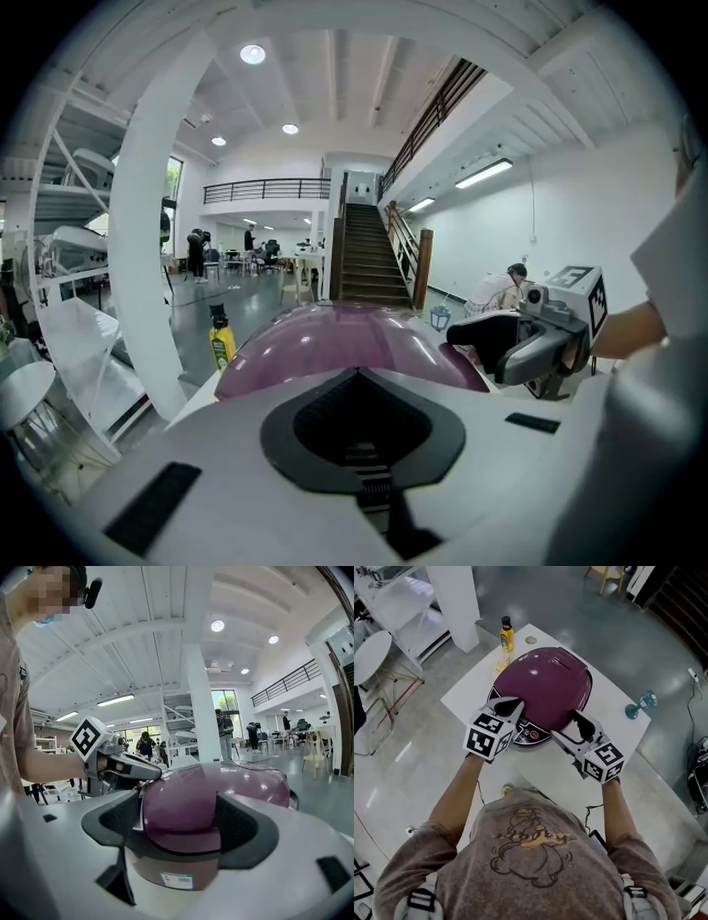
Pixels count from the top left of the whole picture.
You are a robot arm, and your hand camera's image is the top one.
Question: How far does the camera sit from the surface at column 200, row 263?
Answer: Approximately 3.283 m.

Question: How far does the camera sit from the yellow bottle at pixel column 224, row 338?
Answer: Approximately 0.341 m.

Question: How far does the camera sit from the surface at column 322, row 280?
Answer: Approximately 2.558 m.

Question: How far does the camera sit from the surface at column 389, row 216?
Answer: Approximately 4.342 m.

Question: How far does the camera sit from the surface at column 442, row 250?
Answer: Approximately 4.089 m.

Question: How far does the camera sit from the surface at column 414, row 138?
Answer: Approximately 2.916 m.

